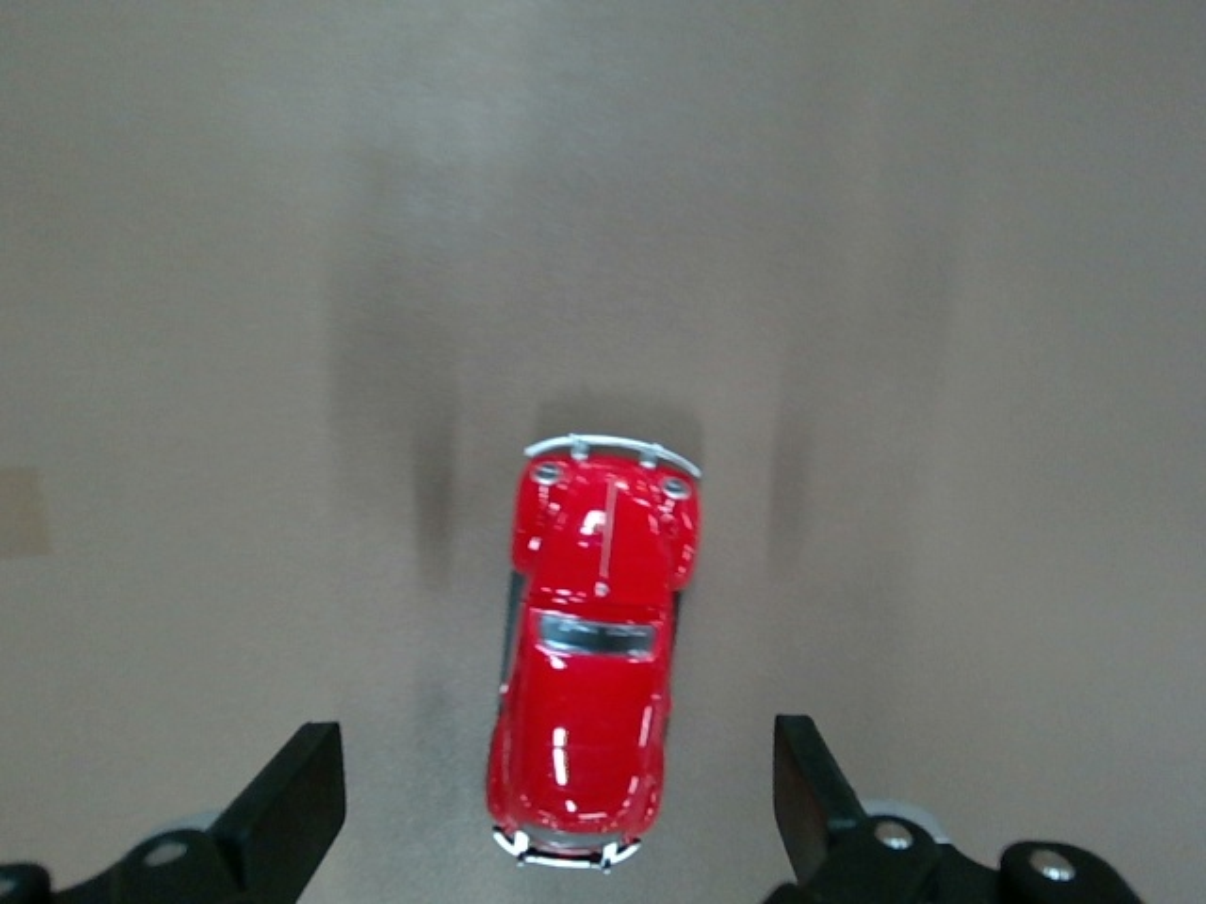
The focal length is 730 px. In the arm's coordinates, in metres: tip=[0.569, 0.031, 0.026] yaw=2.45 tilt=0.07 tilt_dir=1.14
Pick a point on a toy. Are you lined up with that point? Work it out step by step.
Toy: at (605, 541)
Where the gripper would land: (563, 730)
Error right in the picture: about 0.010 m
Error up in the picture: about 0.042 m
Picture right, in the arm's axes = (cos(yaw), sin(yaw)) = (cos(2.45), sin(2.45)) = (-0.770, 0.638)
Picture up, in the arm's axes = (-sin(yaw), cos(yaw)) = (-0.638, -0.770)
Move = error right * picture right + error up * picture up = 0.010 * (-0.770, 0.638) + 0.042 * (-0.638, -0.770) = (-0.034, -0.026) m
Target = tip + move = (0.569, 0.031) + (-0.034, -0.026) = (0.535, 0.005) m
Distance to move = sqrt((-0.034)^2 + (-0.026)^2) = 0.043 m
Lined up (within 0.02 m)? 0.043 >= 0.02, so no
